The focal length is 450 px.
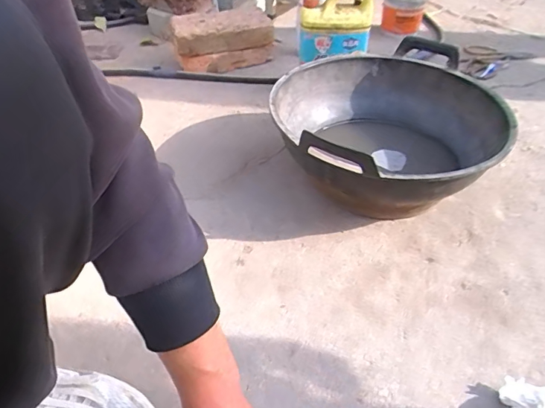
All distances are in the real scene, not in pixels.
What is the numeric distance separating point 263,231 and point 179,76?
23.01 inches

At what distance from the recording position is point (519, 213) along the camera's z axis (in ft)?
2.470

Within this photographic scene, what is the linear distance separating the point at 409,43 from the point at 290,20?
1.801ft

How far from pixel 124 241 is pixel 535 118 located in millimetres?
1033

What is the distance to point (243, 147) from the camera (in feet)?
2.867

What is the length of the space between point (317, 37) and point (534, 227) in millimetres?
548

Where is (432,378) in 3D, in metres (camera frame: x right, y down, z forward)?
(0.189, 0.206, 0.526)

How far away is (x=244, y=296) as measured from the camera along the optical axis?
0.603m

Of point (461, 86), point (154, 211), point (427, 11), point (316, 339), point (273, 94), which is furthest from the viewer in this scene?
point (427, 11)

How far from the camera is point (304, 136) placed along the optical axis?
2.017 feet

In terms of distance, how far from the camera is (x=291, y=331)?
56.5cm

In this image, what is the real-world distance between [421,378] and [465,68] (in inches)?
39.44

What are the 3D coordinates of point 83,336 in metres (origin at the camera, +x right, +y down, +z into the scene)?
(-0.234, 0.164, 0.552)

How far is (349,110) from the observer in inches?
35.82

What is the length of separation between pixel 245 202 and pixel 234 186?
4.6 centimetres

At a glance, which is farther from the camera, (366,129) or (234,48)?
(234,48)

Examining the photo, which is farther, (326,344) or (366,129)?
(366,129)

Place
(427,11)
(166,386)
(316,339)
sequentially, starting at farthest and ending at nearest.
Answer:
(427,11) → (316,339) → (166,386)

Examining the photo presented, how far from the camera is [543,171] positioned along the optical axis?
843 millimetres

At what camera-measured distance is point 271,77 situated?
106.5cm

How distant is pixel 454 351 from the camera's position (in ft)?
1.816

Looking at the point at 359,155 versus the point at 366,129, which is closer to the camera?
the point at 359,155

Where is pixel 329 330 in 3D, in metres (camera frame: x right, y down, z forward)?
(0.073, 0.161, 0.569)
